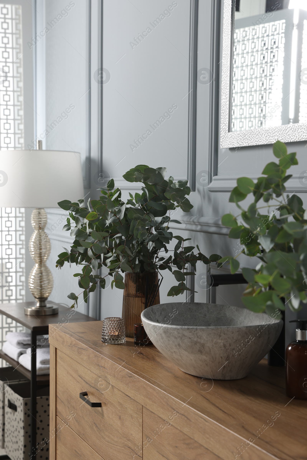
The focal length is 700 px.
In this picture, how far from the camera is the glass tealight holder, in m? Digits only.

2.28

Say the depth of the stone vessel sink. [m] Digits only.

1.82

From where the camera stands, is the amber glass vase or the black metal table frame seen at column 34, row 387 closer?

amber glass vase

